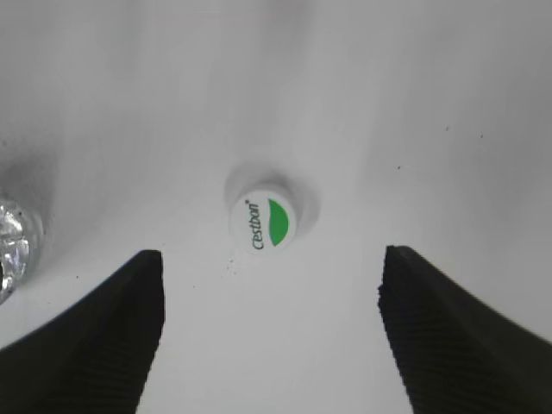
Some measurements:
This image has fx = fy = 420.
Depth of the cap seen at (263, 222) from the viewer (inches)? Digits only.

7.6

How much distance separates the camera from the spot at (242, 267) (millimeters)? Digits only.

205

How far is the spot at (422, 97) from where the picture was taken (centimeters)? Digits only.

17.3

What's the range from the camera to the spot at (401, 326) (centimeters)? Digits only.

10.6

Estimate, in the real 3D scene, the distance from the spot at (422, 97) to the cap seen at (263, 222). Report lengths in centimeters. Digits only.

8.6

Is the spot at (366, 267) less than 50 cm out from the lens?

yes

